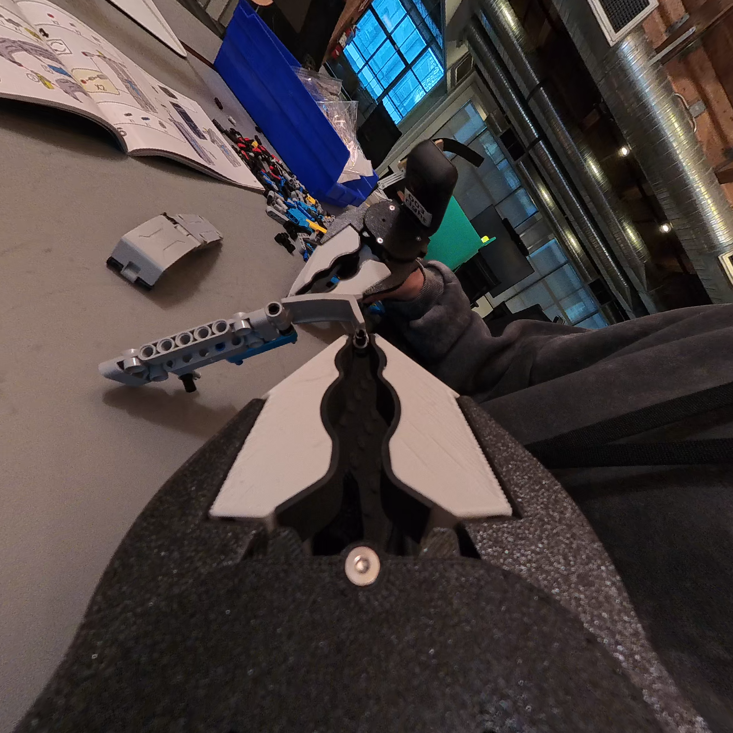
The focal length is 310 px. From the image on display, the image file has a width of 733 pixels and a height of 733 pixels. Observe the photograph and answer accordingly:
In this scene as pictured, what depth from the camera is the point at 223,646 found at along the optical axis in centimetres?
4.3

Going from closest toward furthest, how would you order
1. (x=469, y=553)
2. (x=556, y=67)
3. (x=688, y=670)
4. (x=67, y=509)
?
(x=469, y=553) → (x=67, y=509) → (x=688, y=670) → (x=556, y=67)

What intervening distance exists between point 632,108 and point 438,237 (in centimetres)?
287.4

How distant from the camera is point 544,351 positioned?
386 millimetres

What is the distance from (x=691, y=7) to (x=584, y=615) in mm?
4873

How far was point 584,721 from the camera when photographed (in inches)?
1.47

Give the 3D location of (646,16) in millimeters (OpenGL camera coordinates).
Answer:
(2111, 2644, -2321)

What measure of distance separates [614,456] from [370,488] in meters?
0.177

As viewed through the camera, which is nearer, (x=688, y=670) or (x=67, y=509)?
(x=67, y=509)

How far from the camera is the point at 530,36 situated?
416.4cm

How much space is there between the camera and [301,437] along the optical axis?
0.265ft

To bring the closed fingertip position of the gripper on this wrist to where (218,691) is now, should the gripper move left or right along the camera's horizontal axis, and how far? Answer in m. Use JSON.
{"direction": "left", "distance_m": 0.019}

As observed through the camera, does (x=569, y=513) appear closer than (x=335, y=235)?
Yes

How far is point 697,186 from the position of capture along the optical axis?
267.2cm

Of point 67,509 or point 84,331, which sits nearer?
point 67,509

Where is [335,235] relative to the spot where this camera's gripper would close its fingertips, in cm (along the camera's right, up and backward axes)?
(-3.1, 11.7, -15.5)

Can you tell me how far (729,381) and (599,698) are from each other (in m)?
0.297

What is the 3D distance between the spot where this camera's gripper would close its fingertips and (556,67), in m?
6.033

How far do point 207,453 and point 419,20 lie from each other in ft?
24.181

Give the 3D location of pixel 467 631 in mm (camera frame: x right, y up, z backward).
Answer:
(14, -38, -44)

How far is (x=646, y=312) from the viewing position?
15.873 ft

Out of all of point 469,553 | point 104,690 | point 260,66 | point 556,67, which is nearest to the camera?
point 104,690

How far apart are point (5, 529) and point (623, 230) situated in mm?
5845

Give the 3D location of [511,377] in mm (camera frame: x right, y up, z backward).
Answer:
(192, -14, -407)

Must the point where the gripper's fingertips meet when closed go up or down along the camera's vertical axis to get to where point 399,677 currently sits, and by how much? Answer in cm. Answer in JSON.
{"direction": "down", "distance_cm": 5.5}

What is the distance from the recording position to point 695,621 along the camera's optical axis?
0.150 metres

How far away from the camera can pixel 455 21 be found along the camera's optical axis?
182.29 inches
